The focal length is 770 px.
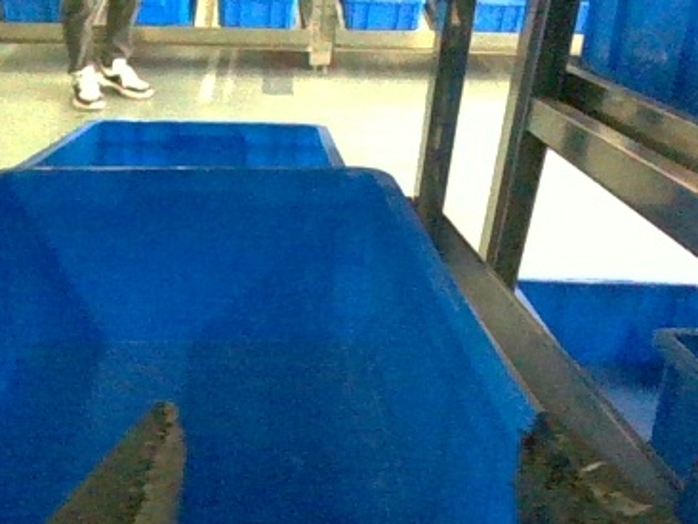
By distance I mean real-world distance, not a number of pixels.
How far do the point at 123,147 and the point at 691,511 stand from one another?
83.6cm

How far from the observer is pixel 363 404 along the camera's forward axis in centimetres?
60.6

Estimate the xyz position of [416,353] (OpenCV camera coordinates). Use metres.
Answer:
(0.041, 0.057, 0.484)

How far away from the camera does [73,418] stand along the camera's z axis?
56.7 cm

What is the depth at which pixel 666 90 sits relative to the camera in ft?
2.850

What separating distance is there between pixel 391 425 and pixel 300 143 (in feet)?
1.873

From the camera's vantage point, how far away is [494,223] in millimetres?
1054

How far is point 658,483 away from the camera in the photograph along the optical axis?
0.511 m

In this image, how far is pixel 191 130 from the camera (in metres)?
1.046

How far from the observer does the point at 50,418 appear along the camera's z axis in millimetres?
562

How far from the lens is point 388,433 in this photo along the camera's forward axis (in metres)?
0.570

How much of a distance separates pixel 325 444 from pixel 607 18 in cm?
71.3

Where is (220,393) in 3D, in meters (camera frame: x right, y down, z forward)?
(-0.106, 0.107, 0.614)

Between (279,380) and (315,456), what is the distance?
101 millimetres

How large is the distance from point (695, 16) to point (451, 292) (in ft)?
1.822

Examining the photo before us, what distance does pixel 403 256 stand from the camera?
52.4 centimetres

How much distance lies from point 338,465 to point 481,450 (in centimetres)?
20.4

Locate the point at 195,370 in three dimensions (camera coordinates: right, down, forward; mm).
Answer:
(-131, 93, 640)
